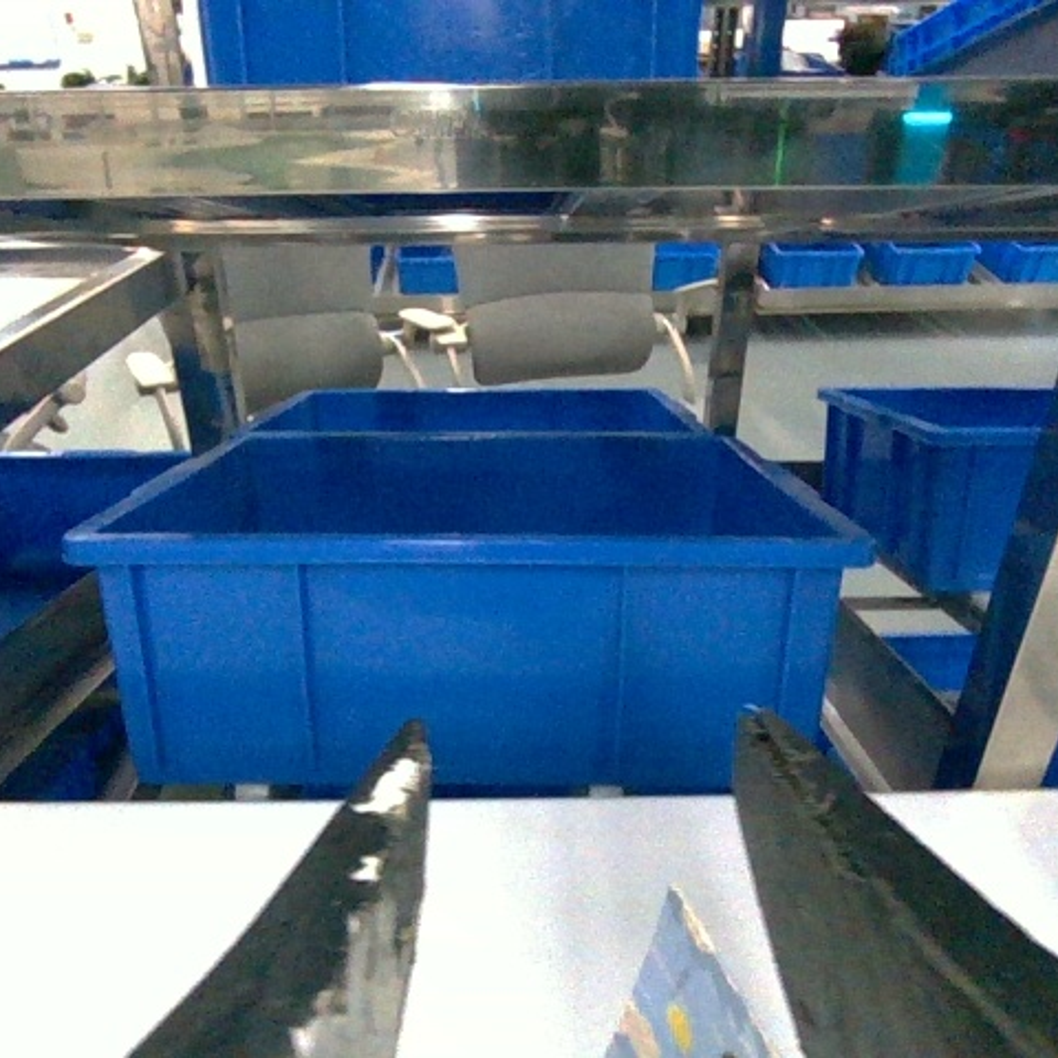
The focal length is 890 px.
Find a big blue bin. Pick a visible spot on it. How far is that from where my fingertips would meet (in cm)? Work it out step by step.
Where the fingertips would meet: pixel (592, 750), depth: about 10.0 cm
Big blue bin: pixel (571, 600), depth: about 51.8 cm
Forward = object depth - fingertip depth = 51.8 - 10.0 = 41.8 cm
Right of the fingertips: about 2.4 cm
Down from the fingertips: about 0.7 cm
Straight-line distance = sqrt(forward^2 + right^2 + down^2) = sqrt(41.8^2 + 2.4^2 + 0.7^2) = 41.9 cm
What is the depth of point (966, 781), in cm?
49.8
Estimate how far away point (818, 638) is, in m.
0.531
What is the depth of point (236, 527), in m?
0.774
